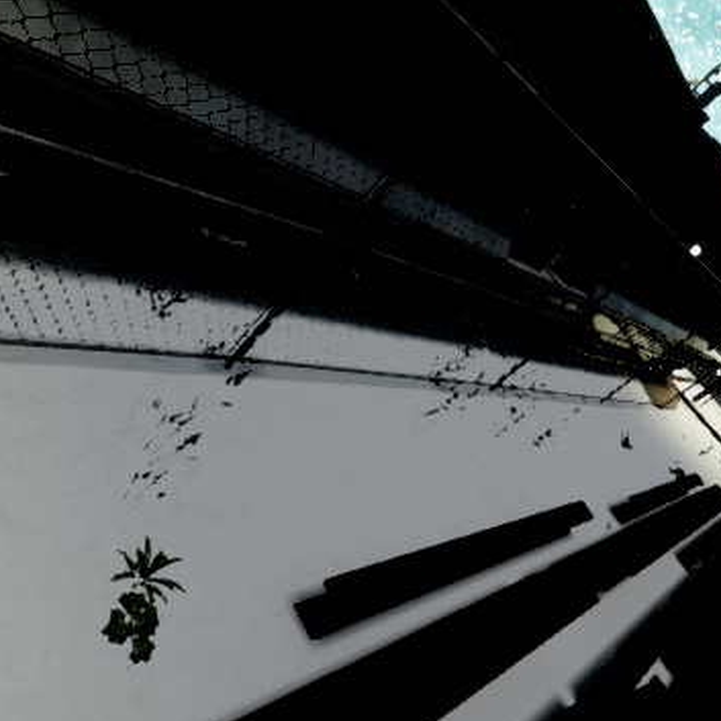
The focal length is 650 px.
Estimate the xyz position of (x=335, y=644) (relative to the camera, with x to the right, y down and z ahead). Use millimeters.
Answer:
(-174, 1878, 4271)

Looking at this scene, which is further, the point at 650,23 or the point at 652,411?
the point at 652,411

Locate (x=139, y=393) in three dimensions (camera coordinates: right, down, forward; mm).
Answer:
(-1583, 239, 4565)

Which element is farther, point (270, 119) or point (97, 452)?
point (270, 119)

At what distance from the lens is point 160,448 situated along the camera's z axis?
4.34m

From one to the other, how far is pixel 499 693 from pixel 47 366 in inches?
163

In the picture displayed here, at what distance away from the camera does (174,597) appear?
3.65 meters

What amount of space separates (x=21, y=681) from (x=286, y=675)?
1550 mm

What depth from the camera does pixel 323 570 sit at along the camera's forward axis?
4.68 metres

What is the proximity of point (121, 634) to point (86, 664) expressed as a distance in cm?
20

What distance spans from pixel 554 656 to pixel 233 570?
351 cm

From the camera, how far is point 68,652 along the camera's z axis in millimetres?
3044

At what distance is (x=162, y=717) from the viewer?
3.15 metres

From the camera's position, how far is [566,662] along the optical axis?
20.1 ft

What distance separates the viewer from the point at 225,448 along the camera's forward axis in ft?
15.8

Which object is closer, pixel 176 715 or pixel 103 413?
pixel 176 715

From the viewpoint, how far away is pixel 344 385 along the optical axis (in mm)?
6735

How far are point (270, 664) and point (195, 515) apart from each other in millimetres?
1024

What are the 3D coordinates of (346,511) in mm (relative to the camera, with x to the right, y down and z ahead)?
(-133, 1243, 5319)

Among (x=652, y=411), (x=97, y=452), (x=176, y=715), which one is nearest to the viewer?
(x=176, y=715)

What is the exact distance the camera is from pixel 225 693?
3.47 m

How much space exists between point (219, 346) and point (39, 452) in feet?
5.72

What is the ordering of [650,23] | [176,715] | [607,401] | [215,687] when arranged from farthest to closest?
[607,401] > [650,23] > [215,687] > [176,715]
